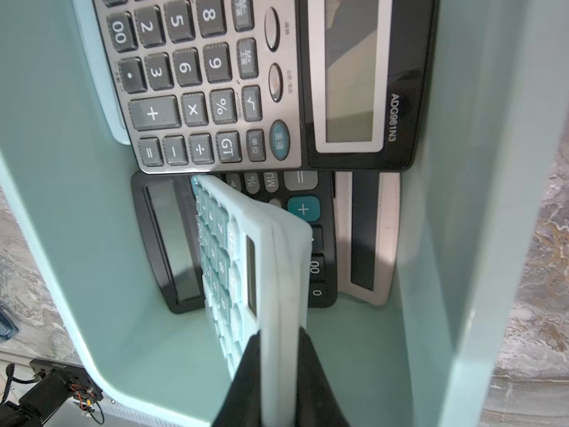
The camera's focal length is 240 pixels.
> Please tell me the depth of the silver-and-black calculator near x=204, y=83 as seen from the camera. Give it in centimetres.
roughly 13.3 centimetres
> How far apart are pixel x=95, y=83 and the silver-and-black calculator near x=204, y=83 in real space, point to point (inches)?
roughly 2.9 inches
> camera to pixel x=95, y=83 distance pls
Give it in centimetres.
roughly 14.6 centimetres
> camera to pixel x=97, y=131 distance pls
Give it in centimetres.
roughly 15.0 centimetres
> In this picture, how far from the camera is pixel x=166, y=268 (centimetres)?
roughly 19.1 centimetres
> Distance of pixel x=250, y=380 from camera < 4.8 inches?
yes
